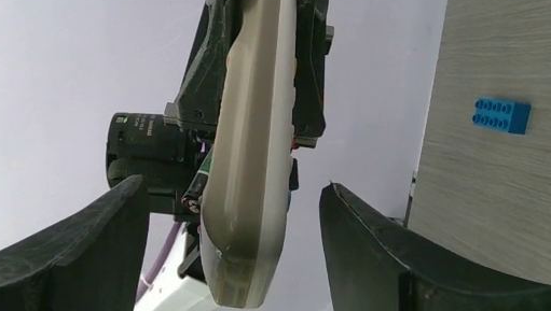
Query: If I'm looking through this camera, how far away is the spot at (341,16)? Give it in centimeters. Number only.
Result: 73.2
Query: What distance is the spot at (541,83) from the camera at? Give it in centimeters. Number only.
Result: 47.9
Query: What is the depth value of the spot at (276,25)? Give it in centimeters. Number only.
Result: 15.3
